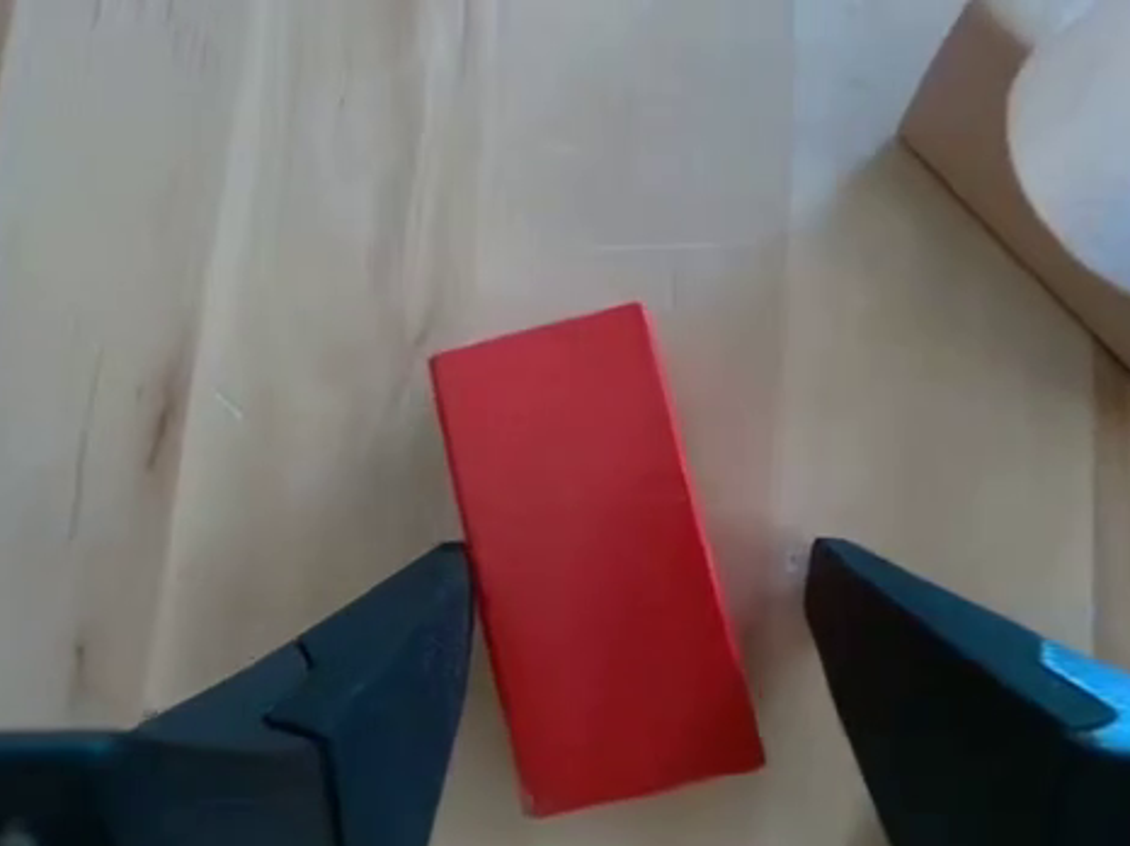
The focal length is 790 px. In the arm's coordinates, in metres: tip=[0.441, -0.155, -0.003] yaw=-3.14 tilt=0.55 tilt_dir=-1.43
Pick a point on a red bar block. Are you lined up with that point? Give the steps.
Red bar block: pixel (590, 582)
Where the gripper would land: (655, 573)
Gap right in the image: about -0.008 m
Gap up in the image: about -0.002 m
Image right, in the arm's axes = (cos(yaw), sin(yaw)) = (cos(-3.14), sin(-3.14)) = (-1.000, -0.002)
Image up, in the arm's axes = (-sin(yaw), cos(yaw)) = (0.002, -1.000)
Move = gap right * image right + gap up * image up = -0.008 * (-1.000, -0.002) + (-0.002) * (0.002, -1.000) = (0.008, 0.002) m
New position = tip + move = (0.441, -0.155) + (0.008, 0.002) = (0.449, -0.153) m
Distance to move = sqrt(0.008^2 + 0.002^2) = 0.008 m
Lined up (within 0.02 m)? 0.008 < 0.02, so yes
